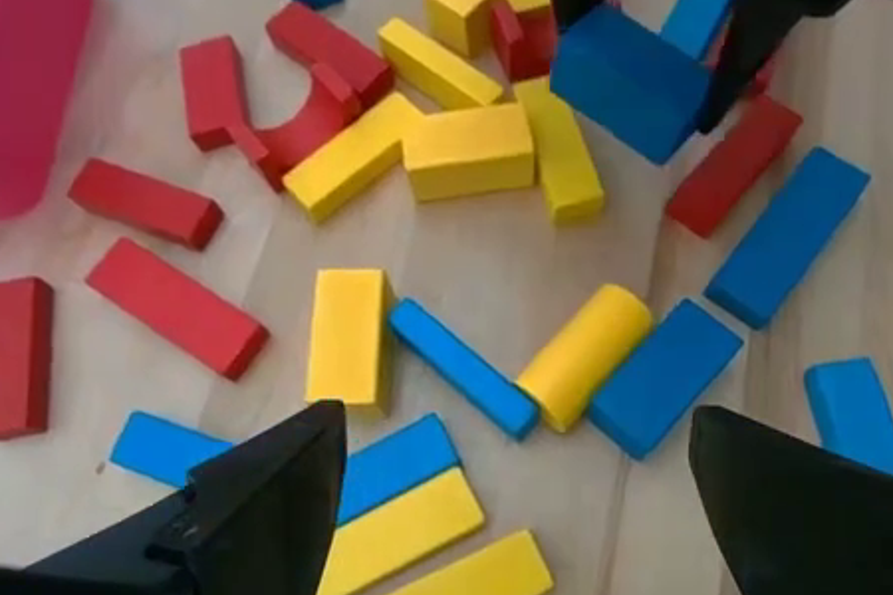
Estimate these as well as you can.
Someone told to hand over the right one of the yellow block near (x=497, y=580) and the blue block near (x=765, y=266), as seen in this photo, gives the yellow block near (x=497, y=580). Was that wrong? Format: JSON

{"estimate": "yes"}

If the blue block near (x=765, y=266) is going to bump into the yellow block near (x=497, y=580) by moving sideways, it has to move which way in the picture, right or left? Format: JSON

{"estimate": "left"}

